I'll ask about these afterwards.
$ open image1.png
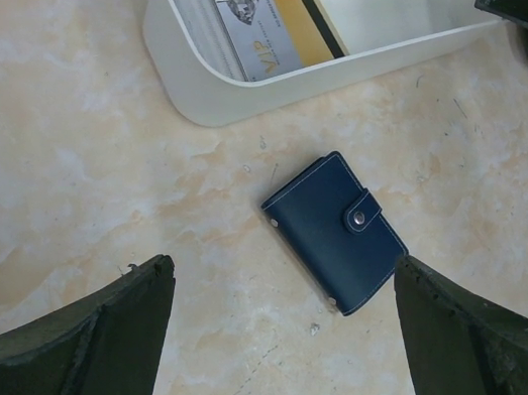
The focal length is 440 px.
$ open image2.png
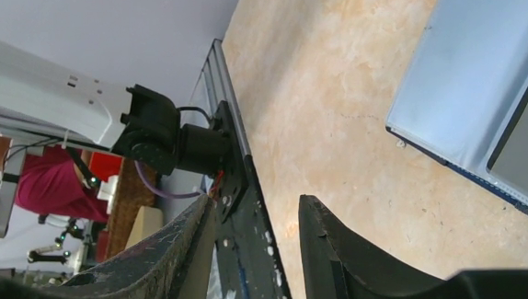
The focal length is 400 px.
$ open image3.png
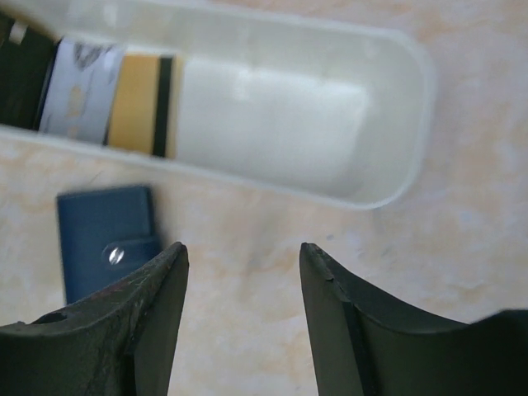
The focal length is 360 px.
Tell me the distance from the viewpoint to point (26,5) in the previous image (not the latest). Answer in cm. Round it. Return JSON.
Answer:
{"answer_cm": 67}
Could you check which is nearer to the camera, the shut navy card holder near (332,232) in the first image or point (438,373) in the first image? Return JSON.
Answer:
{"answer": "point (438,373) in the first image"}
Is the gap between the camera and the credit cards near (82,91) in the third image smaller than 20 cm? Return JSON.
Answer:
{"answer": false}
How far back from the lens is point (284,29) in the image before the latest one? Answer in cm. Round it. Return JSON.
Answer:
{"answer_cm": 47}
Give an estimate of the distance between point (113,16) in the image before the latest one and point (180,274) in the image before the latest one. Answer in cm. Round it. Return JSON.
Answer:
{"answer_cm": 72}
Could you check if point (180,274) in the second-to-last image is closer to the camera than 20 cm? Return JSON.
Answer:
{"answer": true}
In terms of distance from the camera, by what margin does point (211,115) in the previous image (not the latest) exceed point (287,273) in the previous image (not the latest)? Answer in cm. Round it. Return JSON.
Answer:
{"answer_cm": 31}
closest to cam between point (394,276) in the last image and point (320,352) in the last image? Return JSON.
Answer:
{"answer": "point (320,352) in the last image"}
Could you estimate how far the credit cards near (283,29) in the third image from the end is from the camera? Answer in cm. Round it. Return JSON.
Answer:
{"answer_cm": 36}
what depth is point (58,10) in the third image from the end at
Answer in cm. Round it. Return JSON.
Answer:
{"answer_cm": 30}
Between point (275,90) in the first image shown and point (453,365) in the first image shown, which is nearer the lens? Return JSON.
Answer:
{"answer": "point (453,365) in the first image shown"}
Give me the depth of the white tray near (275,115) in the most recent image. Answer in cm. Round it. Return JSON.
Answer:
{"answer_cm": 28}
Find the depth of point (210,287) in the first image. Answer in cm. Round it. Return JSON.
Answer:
{"answer_cm": 30}
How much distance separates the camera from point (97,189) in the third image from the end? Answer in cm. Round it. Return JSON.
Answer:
{"answer_cm": 28}
